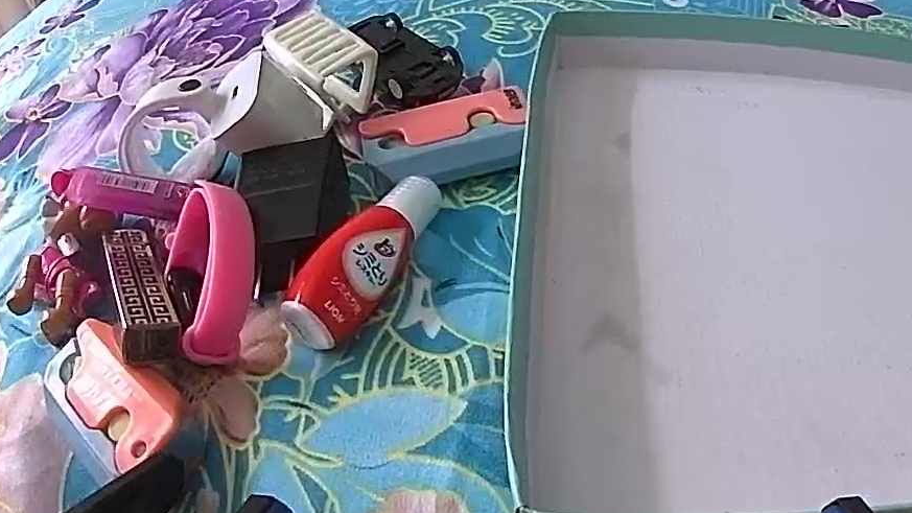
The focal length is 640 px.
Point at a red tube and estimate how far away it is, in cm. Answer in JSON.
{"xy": [358, 261], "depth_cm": 20.0}
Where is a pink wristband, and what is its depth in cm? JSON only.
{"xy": [214, 242], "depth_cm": 18.2}
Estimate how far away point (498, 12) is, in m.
0.327
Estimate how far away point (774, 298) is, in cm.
20.7
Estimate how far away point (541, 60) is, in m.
0.253
